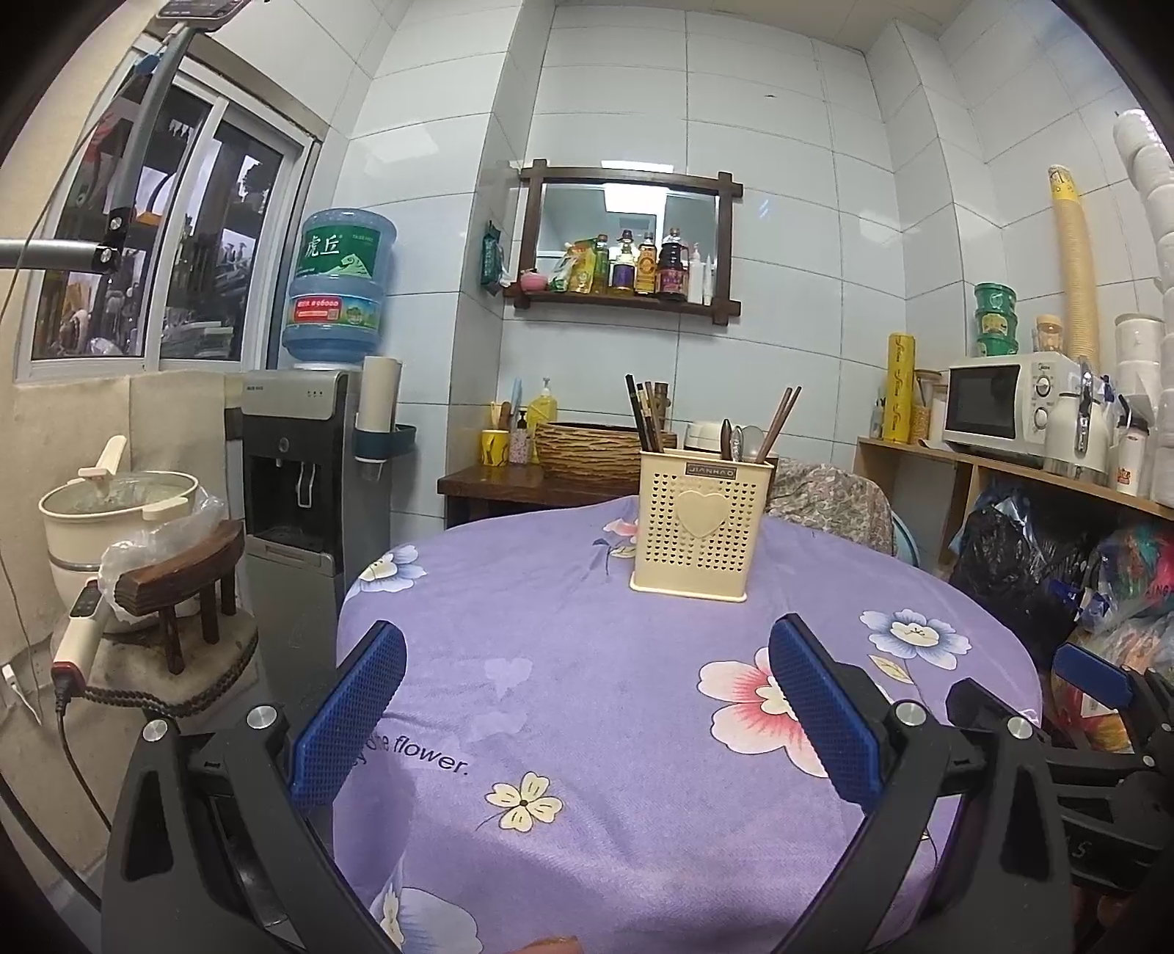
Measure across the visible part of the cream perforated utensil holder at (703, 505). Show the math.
True span ≈ 13.0 cm
Edge pixels: (638, 517), (757, 531)
Span in pixels = √((757 - 638)² + (531 - 517)²) = 120 px
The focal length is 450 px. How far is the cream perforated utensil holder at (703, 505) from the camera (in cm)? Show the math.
Distance from the camera = focal length × true span / span in pixels = 450 × 13.0 / 120 = 48.8 cm
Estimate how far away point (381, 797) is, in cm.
18.0
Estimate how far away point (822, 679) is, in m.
0.080
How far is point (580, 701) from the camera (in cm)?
28.8
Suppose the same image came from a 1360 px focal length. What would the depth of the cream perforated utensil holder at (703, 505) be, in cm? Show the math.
Distance from the camera = focal length × true span / span in pixels = 1360 × 13.0 / 120 = 147.3 cm
